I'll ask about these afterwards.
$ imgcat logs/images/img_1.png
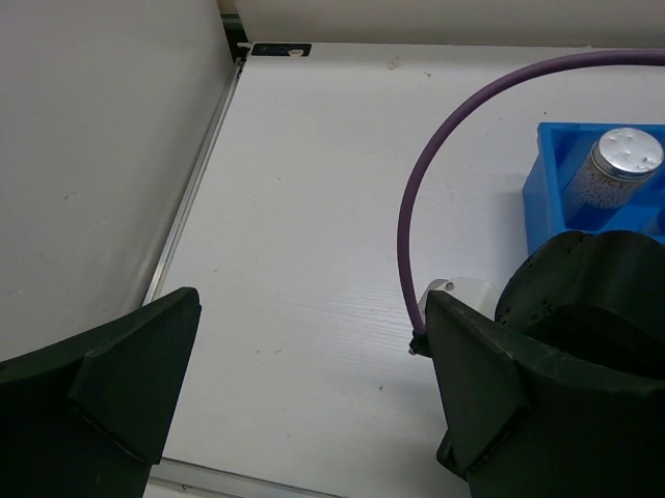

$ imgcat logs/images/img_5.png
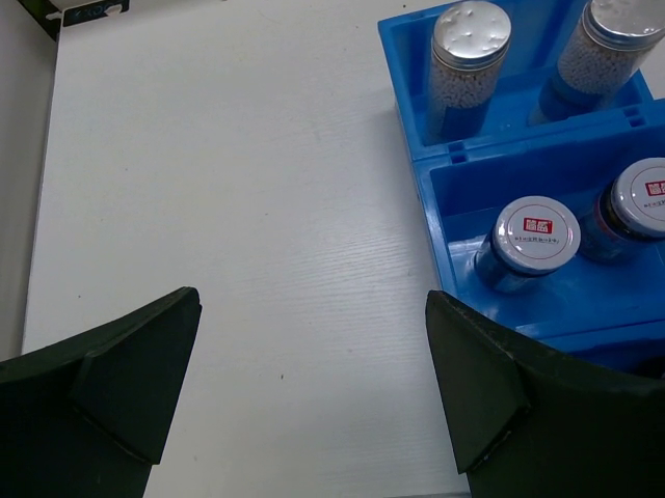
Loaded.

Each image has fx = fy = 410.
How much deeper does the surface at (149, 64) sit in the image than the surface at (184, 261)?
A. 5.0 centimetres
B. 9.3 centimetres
B
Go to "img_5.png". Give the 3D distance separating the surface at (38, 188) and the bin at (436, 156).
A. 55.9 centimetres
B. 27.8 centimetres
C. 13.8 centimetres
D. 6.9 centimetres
A
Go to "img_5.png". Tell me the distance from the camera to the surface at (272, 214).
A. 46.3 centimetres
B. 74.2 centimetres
A
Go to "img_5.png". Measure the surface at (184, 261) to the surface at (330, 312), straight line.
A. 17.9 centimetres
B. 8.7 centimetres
A
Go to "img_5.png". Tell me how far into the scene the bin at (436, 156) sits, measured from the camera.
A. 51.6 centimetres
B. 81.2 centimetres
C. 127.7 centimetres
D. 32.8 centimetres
D
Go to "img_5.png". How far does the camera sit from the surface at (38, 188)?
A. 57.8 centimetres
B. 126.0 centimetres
A
